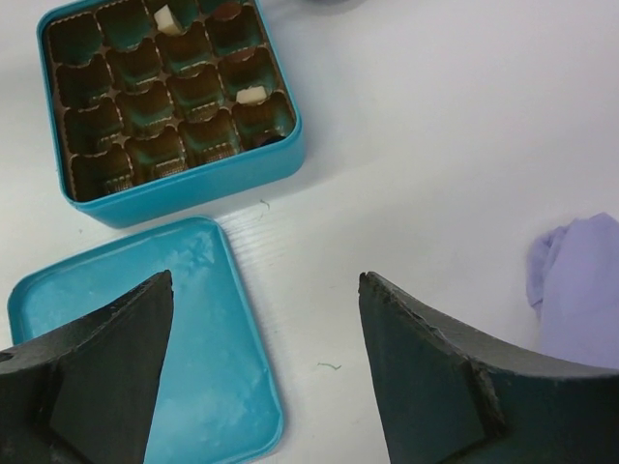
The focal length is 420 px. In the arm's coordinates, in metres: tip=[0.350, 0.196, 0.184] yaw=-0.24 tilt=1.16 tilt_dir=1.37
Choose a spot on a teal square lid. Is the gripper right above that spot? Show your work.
Teal square lid: at (218, 411)
Going straight down, the gripper lands at: (284, 316)
Offset right in the image ≈ -0.049 m
Offset up in the image ≈ -0.069 m
Image right, in the arm's axes = (cos(yaw), sin(yaw)) = (cos(-0.24), sin(-0.24)) = (0.971, -0.238)
Image up, in the arm's axes = (-sin(yaw), cos(yaw)) = (0.238, 0.971)
Move = offset right × image right + offset up × image up = -0.049 × (0.971, -0.238) + (-0.069) × (0.238, 0.971) = (-0.064, -0.055) m
New position = tip + move = (0.350, 0.196) + (-0.064, -0.055) = (0.286, 0.141) m
Length of the move = √((-0.064)² + (-0.055)²) = 0.084 m
Lined up (within 0.02 m)? 0.084 ≥ 0.02, so no
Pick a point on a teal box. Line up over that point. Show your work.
Teal box: at (175, 111)
Going straight down, the gripper lands at: (284, 316)
Offset right in the image ≈ -0.082 m
Offset up in the image ≈ 0.156 m
Image right, in the arm's axes = (cos(yaw), sin(yaw)) = (cos(-0.24), sin(-0.24)) = (0.971, -0.238)
Image up, in the arm's axes = (-sin(yaw), cos(yaw)) = (0.238, 0.971)
Move = offset right × image right + offset up × image up = -0.082 × (0.971, -0.238) + 0.156 × (0.238, 0.971) = (-0.042, 0.171) m
New position = tip + move = (0.350, 0.196) + (-0.042, 0.171) = (0.308, 0.367) m
Length of the move = √((-0.042)² + 0.171²) = 0.176 m
Lined up before the move (within 0.02 m)? 0.176 ≥ 0.02, so no
